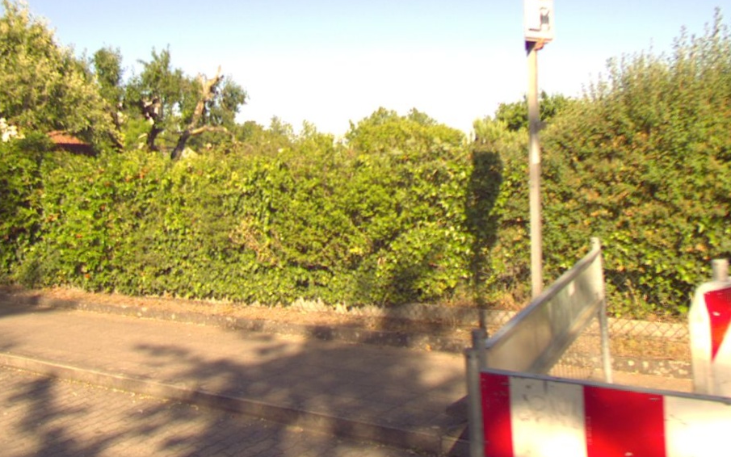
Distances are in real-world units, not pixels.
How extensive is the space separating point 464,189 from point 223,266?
2.78 metres

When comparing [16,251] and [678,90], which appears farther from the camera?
[16,251]

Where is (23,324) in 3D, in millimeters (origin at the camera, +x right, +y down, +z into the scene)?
(-3755, 1030, 8432)

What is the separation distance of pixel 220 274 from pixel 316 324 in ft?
4.93

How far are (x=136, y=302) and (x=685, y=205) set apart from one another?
18.8ft

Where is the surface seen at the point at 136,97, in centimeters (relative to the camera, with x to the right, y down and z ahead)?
(-487, -270, 1655)

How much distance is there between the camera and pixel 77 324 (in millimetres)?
8263

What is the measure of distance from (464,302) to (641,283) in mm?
1390

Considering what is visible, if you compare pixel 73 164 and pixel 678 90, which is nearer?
pixel 678 90

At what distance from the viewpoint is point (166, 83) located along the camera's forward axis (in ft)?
58.0

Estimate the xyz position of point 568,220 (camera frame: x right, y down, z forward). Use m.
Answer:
(1.53, -0.07, 6.52)

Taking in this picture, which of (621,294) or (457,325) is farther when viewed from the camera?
(457,325)

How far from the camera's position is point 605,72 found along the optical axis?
21.1ft

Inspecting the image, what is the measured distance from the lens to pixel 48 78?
1372cm

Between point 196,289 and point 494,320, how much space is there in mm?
3335

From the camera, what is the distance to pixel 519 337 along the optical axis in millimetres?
6526

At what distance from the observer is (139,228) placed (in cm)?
920

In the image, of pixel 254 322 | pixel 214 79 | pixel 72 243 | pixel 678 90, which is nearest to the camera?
pixel 678 90

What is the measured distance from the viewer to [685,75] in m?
6.15

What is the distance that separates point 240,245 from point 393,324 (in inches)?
75.7

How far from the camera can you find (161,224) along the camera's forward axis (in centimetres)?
895

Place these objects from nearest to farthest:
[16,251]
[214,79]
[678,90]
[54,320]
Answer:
1. [678,90]
2. [54,320]
3. [16,251]
4. [214,79]

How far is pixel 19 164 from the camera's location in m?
9.74
